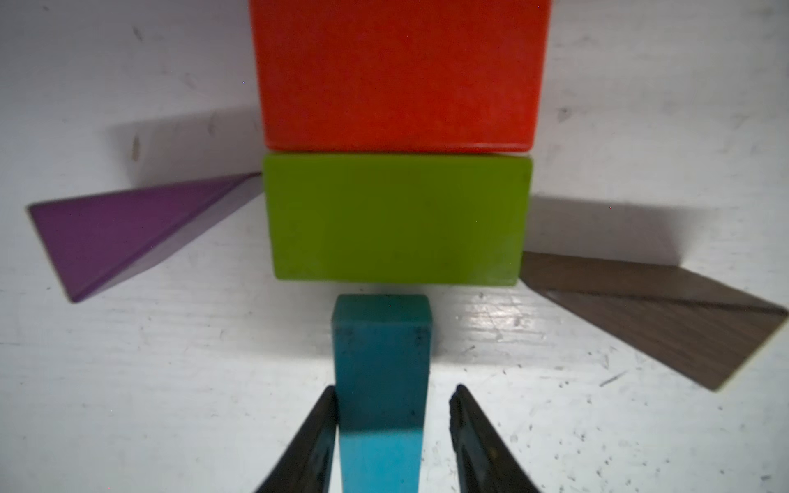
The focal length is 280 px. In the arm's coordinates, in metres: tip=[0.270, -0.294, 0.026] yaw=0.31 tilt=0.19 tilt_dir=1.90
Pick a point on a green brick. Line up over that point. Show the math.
Green brick: pixel (374, 218)
Where the gripper would land: (393, 397)
Offset right in the image ≈ -0.005 m
Offset up in the image ≈ 0.061 m
Image right, in the arm's axes = (cos(yaw), sin(yaw)) = (cos(0.31), sin(0.31)) = (0.952, 0.305)
Image up, in the arm's axes = (-sin(yaw), cos(yaw)) = (-0.305, 0.952)
Move = offset right × image right + offset up × image up = -0.005 × (0.952, 0.305) + 0.061 × (-0.305, 0.952) = (-0.023, 0.057) m
New position = tip + move = (0.270, -0.294) + (-0.023, 0.057) = (0.247, -0.237) m
Length of the move = √((-0.023)² + 0.057²) = 0.061 m
Lined up before the move (within 0.02 m)? 0.061 ≥ 0.02, so no
